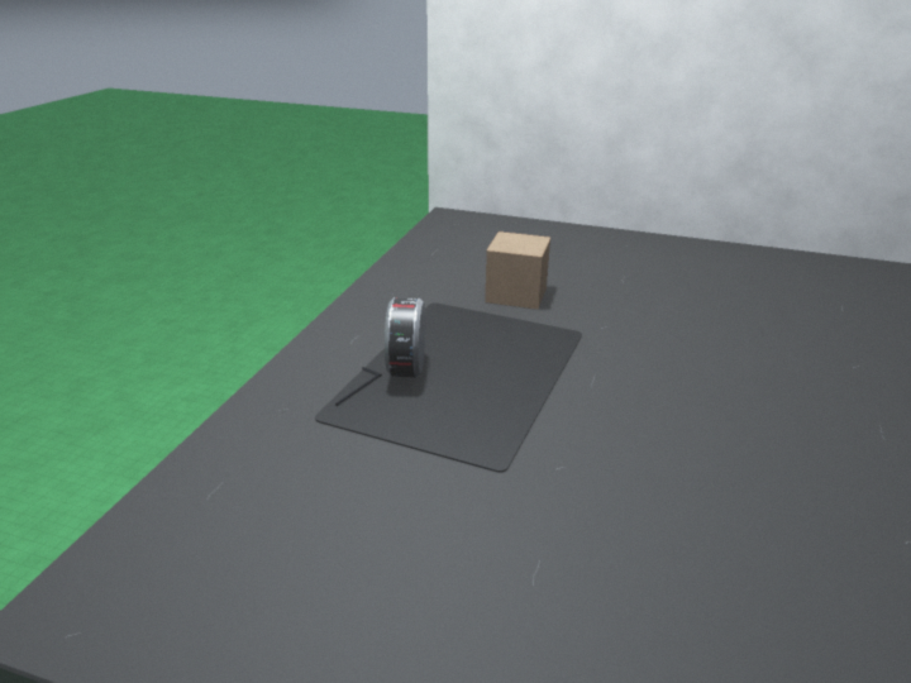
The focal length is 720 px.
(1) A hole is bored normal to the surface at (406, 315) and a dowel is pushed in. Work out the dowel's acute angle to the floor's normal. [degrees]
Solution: 28
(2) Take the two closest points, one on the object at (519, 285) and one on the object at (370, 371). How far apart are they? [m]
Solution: 0.221
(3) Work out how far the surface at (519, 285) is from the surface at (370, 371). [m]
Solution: 0.245
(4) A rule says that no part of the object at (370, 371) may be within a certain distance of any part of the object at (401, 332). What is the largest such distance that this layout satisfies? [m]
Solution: 0.009
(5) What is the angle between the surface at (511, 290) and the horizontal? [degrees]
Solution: 90
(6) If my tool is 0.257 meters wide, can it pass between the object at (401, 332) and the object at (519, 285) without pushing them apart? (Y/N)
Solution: N
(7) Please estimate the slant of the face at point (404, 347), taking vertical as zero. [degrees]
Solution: 15
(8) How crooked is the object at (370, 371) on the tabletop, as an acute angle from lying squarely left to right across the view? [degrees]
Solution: 56
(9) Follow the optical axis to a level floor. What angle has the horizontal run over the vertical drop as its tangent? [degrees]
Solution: 60
